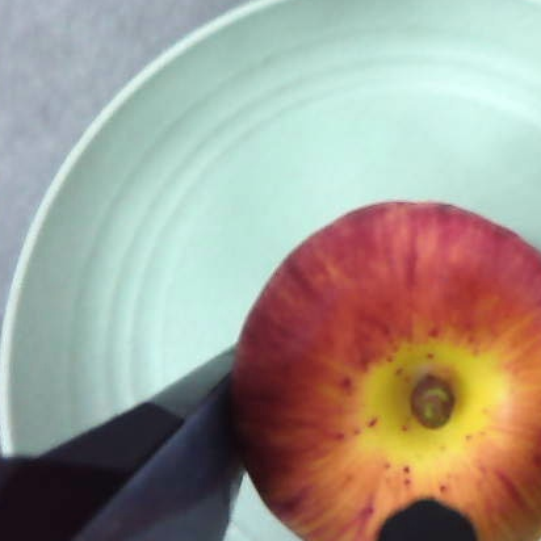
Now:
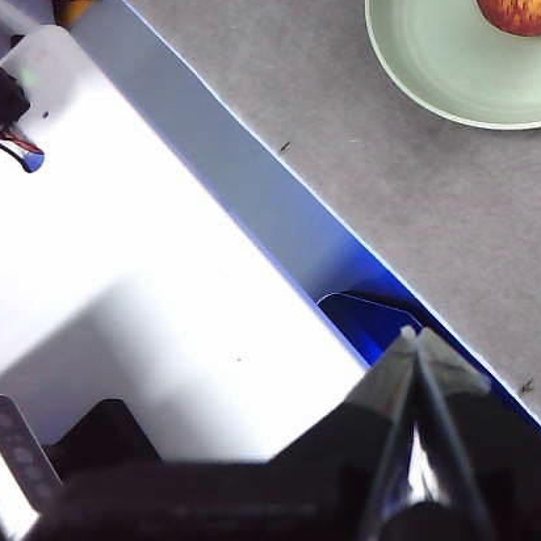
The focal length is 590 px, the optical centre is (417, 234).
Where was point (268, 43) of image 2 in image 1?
out of view
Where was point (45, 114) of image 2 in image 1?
out of view
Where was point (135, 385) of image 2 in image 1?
out of view
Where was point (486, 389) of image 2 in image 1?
on the gripper
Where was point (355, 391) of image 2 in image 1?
on the gripper
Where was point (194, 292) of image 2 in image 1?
out of view
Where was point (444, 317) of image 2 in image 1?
out of view
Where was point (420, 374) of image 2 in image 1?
on the gripper
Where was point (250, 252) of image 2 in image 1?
out of view
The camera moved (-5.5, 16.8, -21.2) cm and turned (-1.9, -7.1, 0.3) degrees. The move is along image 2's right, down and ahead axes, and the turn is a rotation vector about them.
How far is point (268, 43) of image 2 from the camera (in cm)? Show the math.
Match in image 1: out of view, so can't triangulate
Estimated depth ≈ 42.3 cm
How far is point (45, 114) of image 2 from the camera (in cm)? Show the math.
Match in image 1: out of view, so can't triangulate
Estimated depth ≈ 44.9 cm
